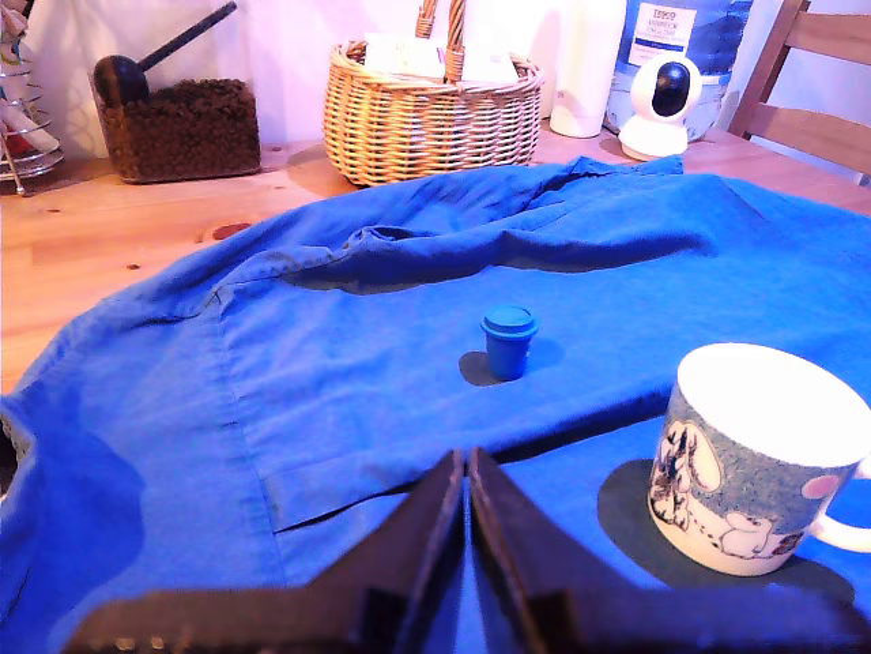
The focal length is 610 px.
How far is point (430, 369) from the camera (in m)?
0.400
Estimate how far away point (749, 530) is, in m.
0.269
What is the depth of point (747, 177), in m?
0.720
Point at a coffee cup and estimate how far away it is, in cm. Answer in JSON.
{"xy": [762, 463], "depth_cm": 24.7}
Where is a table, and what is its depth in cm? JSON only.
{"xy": [339, 395], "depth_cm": 37.0}
